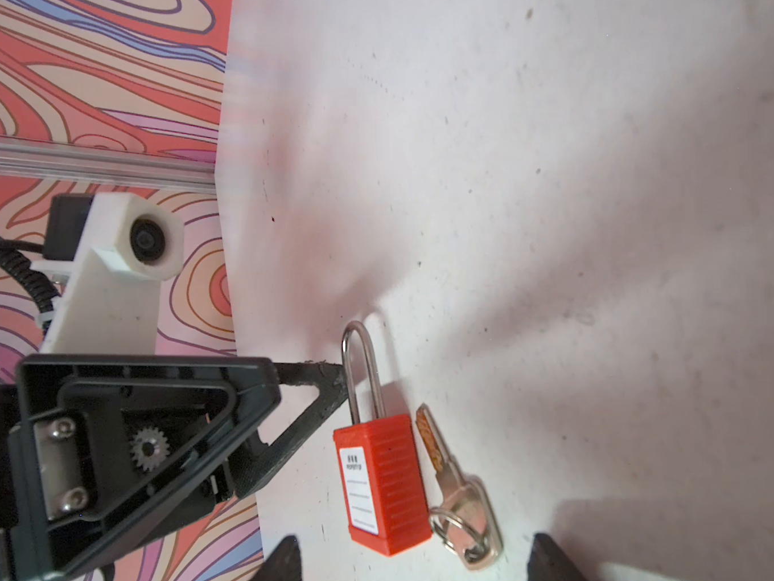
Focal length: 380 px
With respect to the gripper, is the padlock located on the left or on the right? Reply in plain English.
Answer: The padlock? left.
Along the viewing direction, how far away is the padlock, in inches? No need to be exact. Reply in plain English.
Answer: Approximately 6 in.
